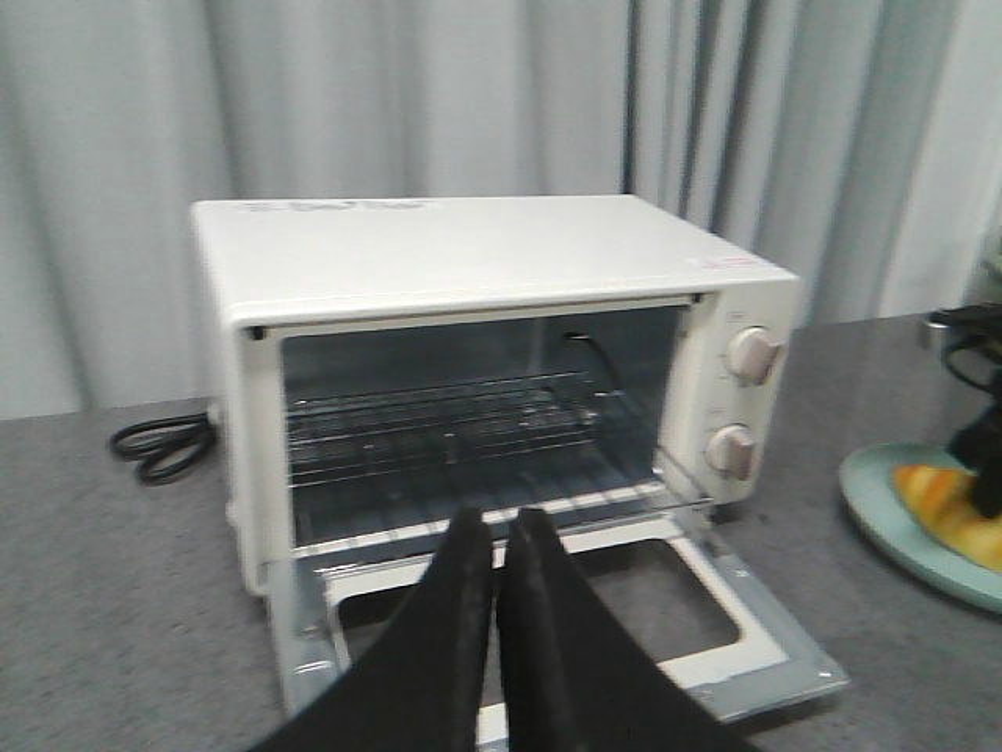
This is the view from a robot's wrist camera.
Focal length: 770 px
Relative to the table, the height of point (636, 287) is 0.20 m.
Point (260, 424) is 0.14 m above the table.
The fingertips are 0.28 m off the table.
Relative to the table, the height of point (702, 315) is 0.18 m.
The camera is 0.36 m above the table.
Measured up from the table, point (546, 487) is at 0.04 m.
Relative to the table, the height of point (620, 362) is 0.10 m.
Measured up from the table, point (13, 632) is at 0.00 m.
